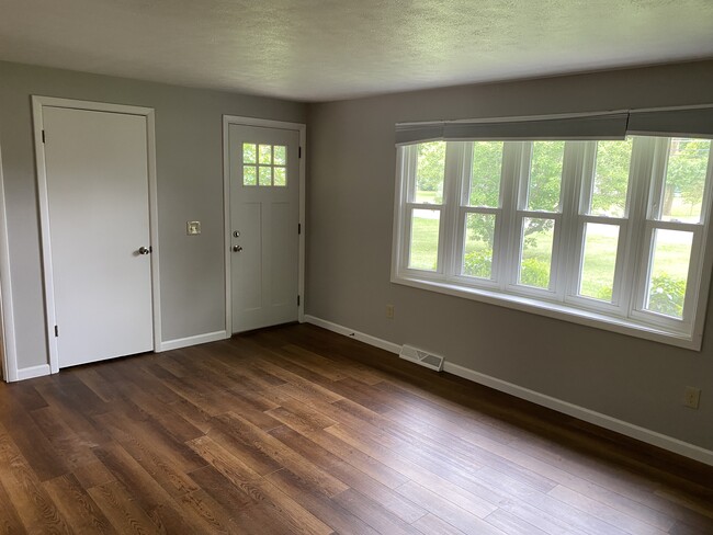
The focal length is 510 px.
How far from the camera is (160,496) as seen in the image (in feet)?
8.13

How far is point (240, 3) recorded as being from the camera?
206 centimetres

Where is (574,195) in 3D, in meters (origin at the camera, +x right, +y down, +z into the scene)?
(1.46, -0.48, 3.45)

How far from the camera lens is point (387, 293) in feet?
15.2

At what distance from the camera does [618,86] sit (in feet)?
10.2

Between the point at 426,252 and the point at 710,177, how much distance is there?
2097mm

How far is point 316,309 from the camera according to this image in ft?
17.7

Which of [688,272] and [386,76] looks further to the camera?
[386,76]

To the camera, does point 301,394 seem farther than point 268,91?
No

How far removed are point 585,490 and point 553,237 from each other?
167cm

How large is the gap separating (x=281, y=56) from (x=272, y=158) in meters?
2.06

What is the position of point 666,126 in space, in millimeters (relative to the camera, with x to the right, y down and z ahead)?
(1746, -794, 2891)

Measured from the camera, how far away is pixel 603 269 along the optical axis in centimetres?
337

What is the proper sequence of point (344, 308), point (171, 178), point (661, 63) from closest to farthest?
point (661, 63) → point (171, 178) → point (344, 308)

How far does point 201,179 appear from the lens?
449 centimetres

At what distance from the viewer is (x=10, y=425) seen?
3109 mm

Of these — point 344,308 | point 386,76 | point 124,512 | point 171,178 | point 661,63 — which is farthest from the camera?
point 344,308

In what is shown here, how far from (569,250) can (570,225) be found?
172 mm

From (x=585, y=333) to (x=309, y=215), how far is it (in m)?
2.96

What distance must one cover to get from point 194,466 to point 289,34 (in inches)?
89.4

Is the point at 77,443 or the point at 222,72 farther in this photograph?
the point at 222,72

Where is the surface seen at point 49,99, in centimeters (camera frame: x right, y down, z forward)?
(-217, -119, 363)

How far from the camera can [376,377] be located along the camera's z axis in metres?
4.06
